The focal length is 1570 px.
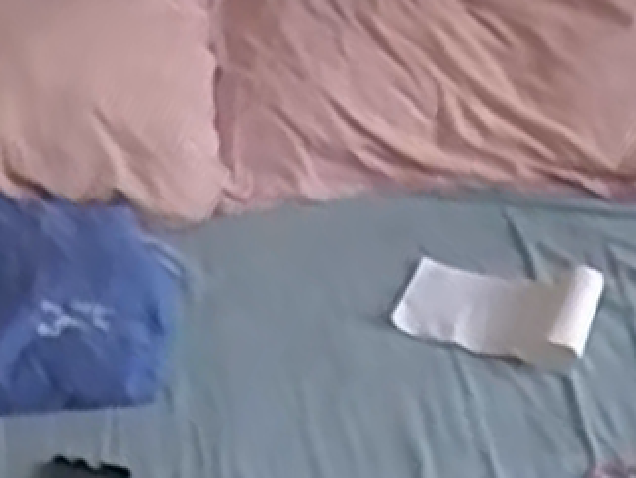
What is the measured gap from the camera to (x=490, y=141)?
1827 mm

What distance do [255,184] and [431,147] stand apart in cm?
20.8

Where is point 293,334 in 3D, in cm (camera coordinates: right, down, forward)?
(-2.5, 9.6, 157.8)

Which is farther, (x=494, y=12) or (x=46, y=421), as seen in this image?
(x=494, y=12)

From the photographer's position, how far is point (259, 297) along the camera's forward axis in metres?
1.64

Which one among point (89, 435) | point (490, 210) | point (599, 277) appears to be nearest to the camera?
point (89, 435)

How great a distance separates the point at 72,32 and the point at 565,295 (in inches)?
24.41

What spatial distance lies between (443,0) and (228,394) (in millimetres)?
678

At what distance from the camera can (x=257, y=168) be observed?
1.82 m

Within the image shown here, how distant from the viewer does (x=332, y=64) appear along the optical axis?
1.85 meters

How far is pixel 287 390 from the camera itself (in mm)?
1513

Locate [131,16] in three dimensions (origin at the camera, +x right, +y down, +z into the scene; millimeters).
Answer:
(-219, -260, 1843)

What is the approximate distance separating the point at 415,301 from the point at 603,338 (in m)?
0.20

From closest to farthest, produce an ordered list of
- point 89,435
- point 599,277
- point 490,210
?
point 89,435
point 599,277
point 490,210

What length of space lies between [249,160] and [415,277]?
0.26m

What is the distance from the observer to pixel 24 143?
170.6cm

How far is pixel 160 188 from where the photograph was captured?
69.44 inches

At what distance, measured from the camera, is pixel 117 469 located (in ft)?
4.64

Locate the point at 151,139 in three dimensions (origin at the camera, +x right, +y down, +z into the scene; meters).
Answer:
(-0.189, -0.113, 1.776)

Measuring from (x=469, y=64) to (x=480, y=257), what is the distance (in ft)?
0.86

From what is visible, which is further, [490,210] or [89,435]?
[490,210]

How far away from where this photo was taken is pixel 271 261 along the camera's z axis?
1697mm

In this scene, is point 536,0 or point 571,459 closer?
point 571,459
